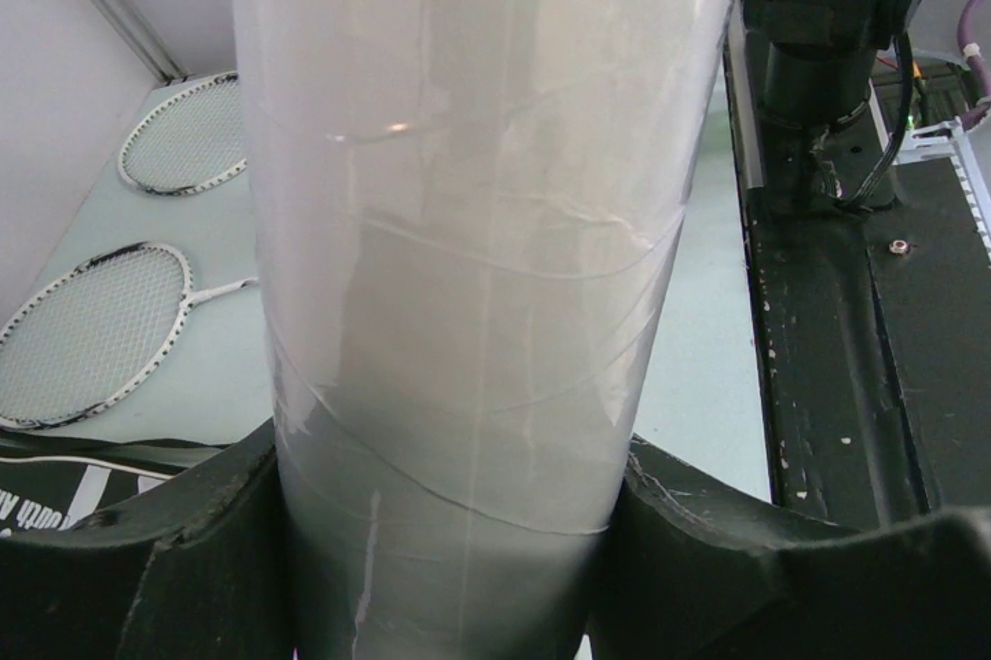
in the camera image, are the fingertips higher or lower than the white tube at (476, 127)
lower
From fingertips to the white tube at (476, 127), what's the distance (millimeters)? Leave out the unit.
101
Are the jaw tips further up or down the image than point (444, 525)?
up
